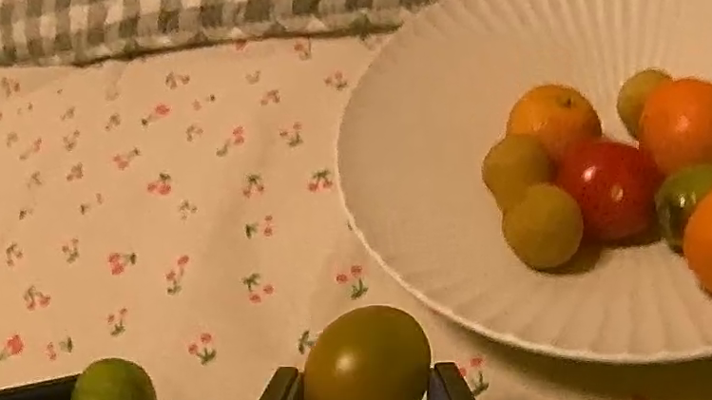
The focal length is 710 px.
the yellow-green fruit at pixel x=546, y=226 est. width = 2.4 cm
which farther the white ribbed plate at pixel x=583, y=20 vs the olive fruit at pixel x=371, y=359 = The white ribbed plate
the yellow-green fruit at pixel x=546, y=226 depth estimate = 21.1 cm
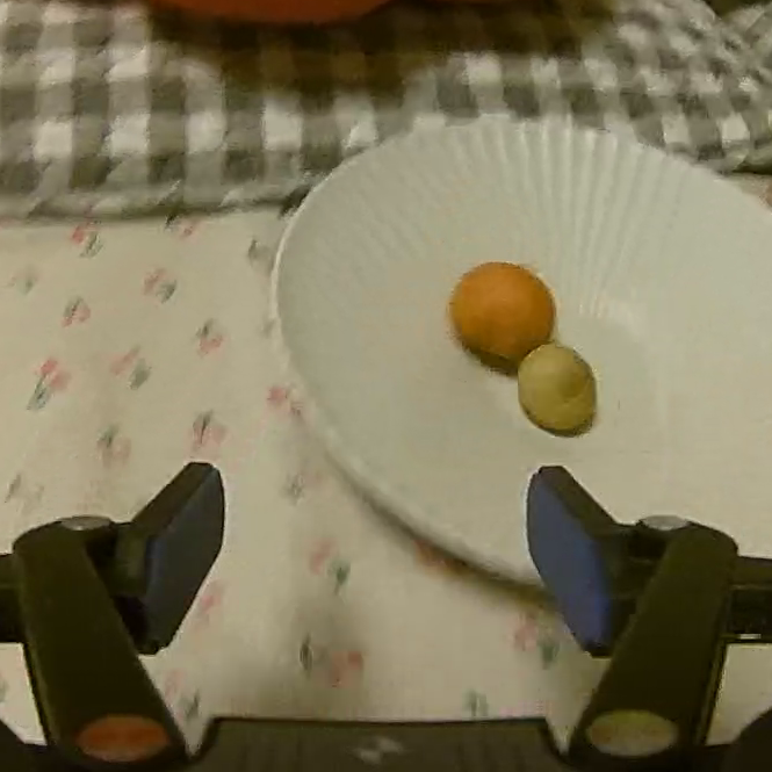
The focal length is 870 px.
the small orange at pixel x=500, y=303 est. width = 3.4 cm
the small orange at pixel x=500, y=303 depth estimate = 28.3 cm
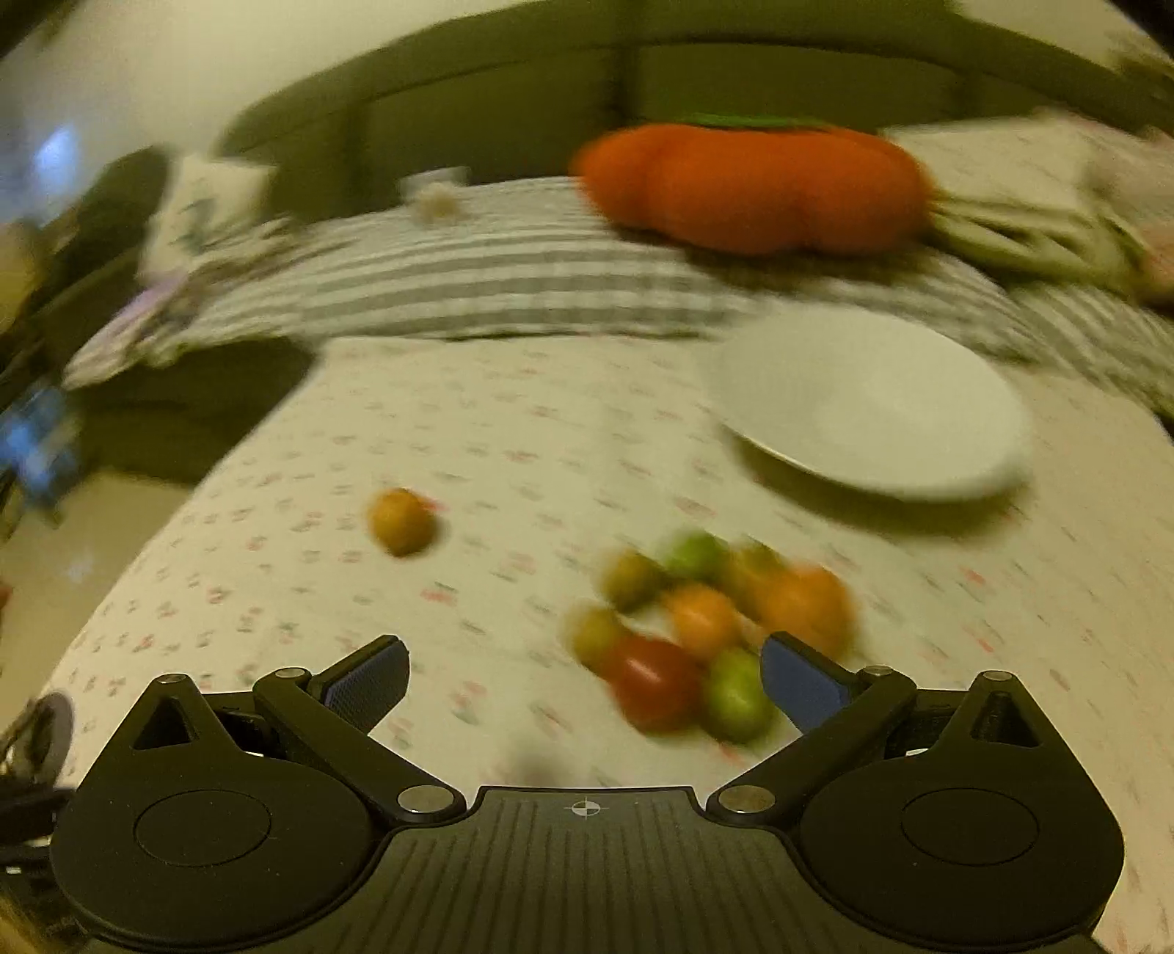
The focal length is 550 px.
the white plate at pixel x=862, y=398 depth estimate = 33.4 cm
